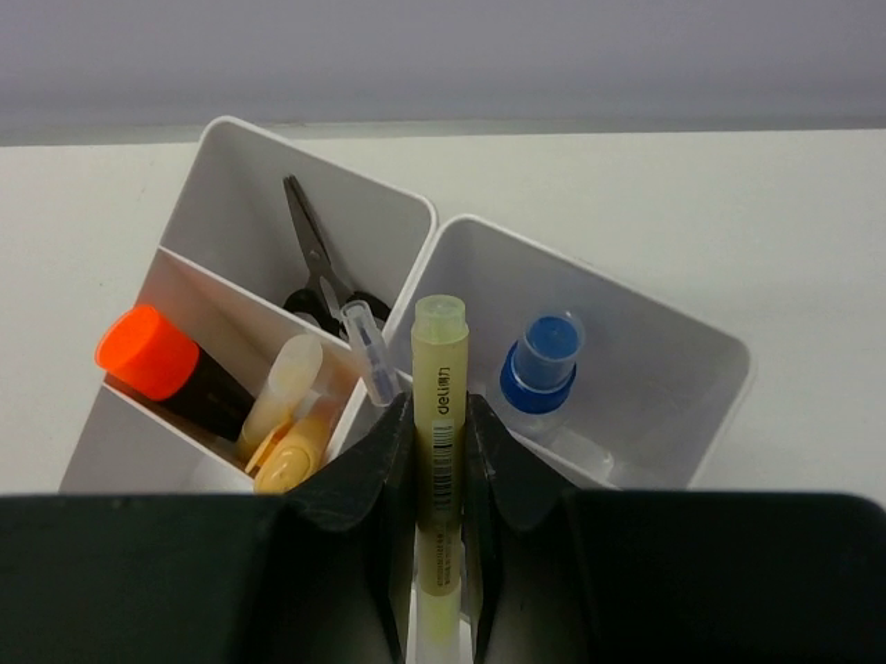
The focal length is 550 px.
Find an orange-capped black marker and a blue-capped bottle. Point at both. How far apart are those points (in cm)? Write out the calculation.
Orange-capped black marker: at (143, 352), depth ≈ 18.7 cm
Blue-capped bottle: at (530, 388), depth ≈ 16.7 cm
Offset across the image ≈ 13.0 cm
Depth offset = 18.7 - 16.7 = 2.0 cm
Straight-line distance = √(offset across the image² + depth offset²) = √(13.0² + 2.0²) = 13.2 cm
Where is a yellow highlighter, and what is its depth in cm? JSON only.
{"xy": [440, 328], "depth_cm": 10.3}
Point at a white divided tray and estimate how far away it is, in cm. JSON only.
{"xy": [662, 376], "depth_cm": 16.9}
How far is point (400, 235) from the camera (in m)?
0.193
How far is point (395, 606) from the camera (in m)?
0.091
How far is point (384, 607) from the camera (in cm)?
7.7
